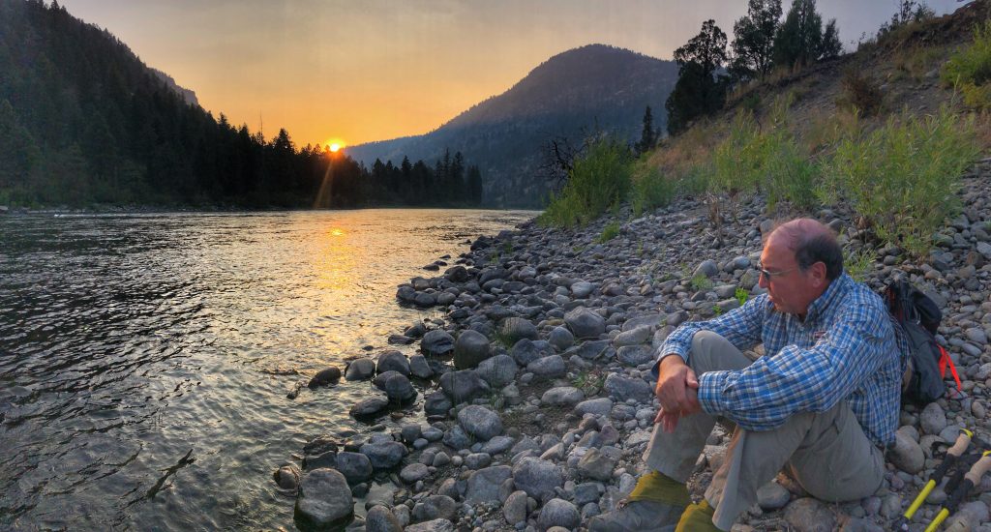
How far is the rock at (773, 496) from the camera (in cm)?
264.5
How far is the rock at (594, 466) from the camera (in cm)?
338.0
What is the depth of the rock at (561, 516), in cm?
303.7
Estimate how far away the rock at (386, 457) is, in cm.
428.5
